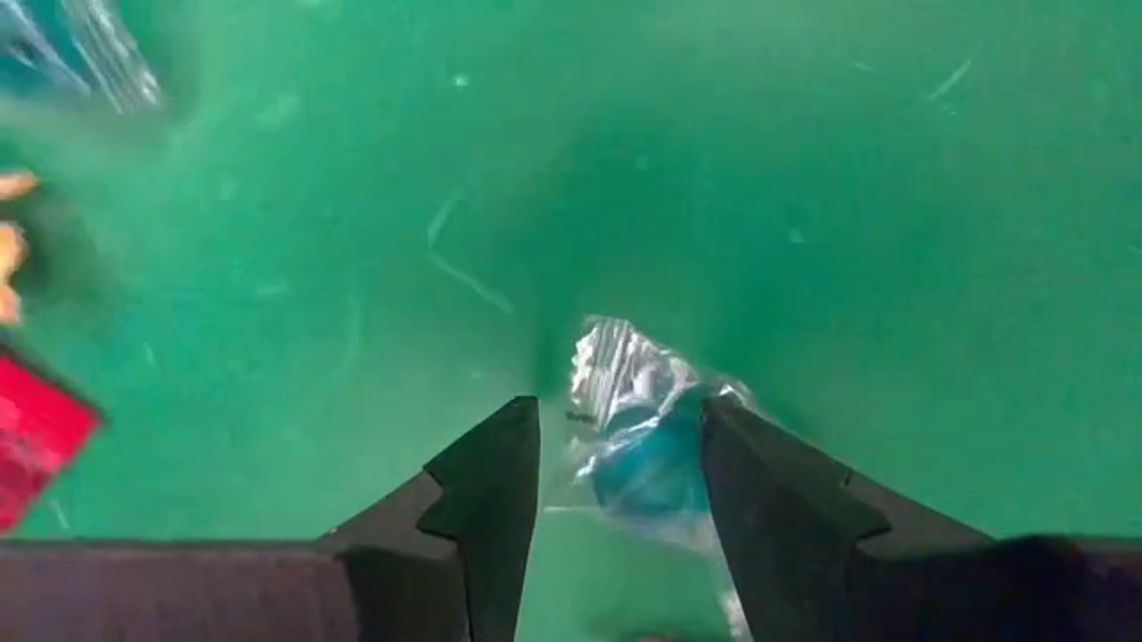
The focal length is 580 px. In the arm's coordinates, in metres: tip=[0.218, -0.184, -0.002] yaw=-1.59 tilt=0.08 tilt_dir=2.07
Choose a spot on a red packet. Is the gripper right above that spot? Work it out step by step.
Red packet: at (49, 419)
Where the gripper would land: (627, 401)
Offset right in the picture ≈ -0.131 m
Offset up in the picture ≈ -0.011 m
Picture right, in the arm's axes = (cos(yaw), sin(yaw)) = (cos(-1.59), sin(-1.59)) = (-0.019, -1.000)
Picture up, in the arm's axes = (-sin(yaw), cos(yaw)) = (1.000, -0.019)
Move = offset right × picture right + offset up × picture up = -0.131 × (-0.019, -1.000) + (-0.011) × (1.000, -0.019) = (-0.009, 0.131) m
Goal = tip + move = (0.218, -0.184) + (-0.009, 0.131) = (0.209, -0.053) m
Length of the move = √((-0.009)² + 0.131²) = 0.131 m
Lined up (within 0.02 m)? 0.131 ≥ 0.02, so no
